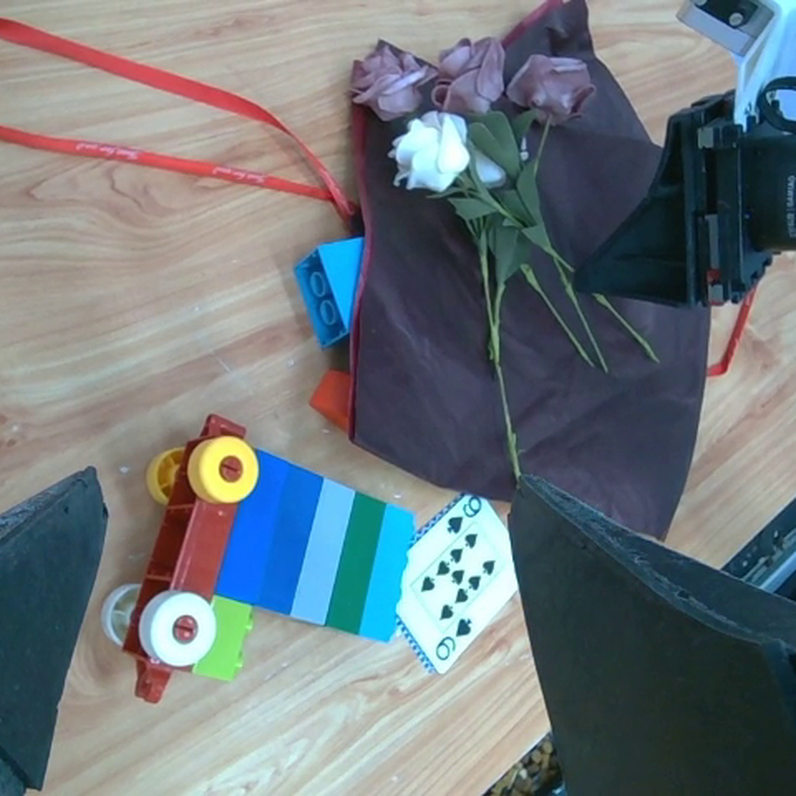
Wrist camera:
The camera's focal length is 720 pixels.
Would shifting the gripper slightly rightward, as seen by the camera, bring it nearer to the bouquet? -> yes
From the camera's angle, does the bouquet head right if it's pushed away from the bright blue plastic toy block at (327,272)? -> yes
If the two objects switched spots, which would shift left in the camera's view, the bright blue plastic toy block at (327,272) or the white card at (458,576)? -> the white card
In a coordinate system for this image where y increases upward, would the white card at (458,576) get a higher y value than the bouquet? -> no
